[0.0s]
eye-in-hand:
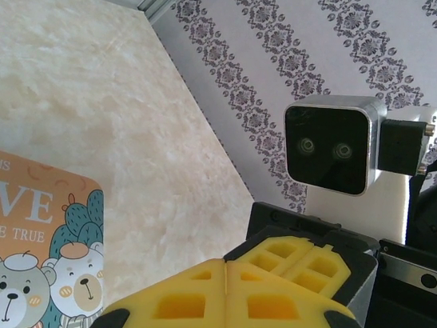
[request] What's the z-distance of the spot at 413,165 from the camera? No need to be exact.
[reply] 13 centimetres
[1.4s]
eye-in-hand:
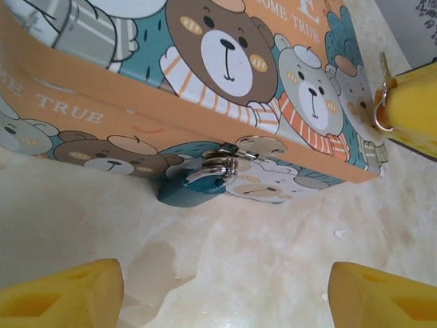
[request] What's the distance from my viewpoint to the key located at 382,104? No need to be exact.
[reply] 14 centimetres
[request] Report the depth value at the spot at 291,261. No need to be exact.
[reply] 20 centimetres
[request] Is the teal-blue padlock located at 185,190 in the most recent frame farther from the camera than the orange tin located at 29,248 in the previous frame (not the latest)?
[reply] no
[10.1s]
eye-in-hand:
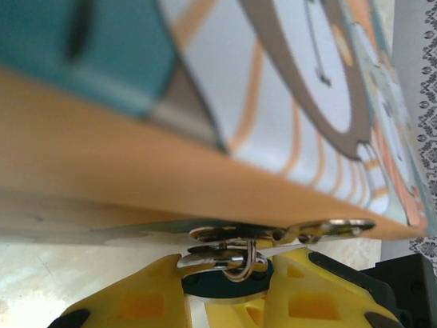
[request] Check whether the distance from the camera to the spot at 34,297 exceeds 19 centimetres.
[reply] no
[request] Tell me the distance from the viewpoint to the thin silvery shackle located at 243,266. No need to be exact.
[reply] 8 centimetres
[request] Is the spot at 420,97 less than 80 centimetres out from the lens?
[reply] yes
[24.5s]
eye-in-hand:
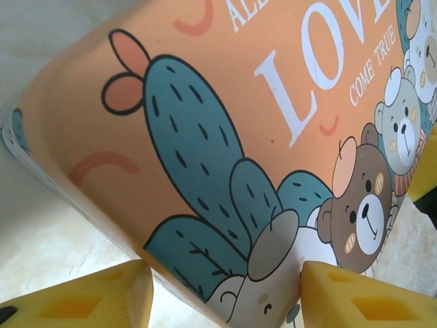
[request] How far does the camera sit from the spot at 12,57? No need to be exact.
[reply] 10 centimetres
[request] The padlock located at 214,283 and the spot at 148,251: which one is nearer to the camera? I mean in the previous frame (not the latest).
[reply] the padlock located at 214,283
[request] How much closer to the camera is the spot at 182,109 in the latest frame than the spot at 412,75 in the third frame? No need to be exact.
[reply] 49 centimetres
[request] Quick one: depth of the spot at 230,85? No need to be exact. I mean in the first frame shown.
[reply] 71 centimetres
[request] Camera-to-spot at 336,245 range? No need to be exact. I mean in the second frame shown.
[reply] 23 centimetres
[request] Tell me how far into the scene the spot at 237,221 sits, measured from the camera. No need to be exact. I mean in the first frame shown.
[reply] 58 centimetres
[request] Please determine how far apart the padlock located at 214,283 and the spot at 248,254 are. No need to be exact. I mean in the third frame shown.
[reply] 1 centimetre
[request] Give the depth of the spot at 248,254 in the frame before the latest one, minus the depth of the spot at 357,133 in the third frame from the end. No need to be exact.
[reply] -7 centimetres
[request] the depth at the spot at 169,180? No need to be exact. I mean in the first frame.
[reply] 48 centimetres
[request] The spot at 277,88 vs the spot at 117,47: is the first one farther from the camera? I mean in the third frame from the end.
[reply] yes
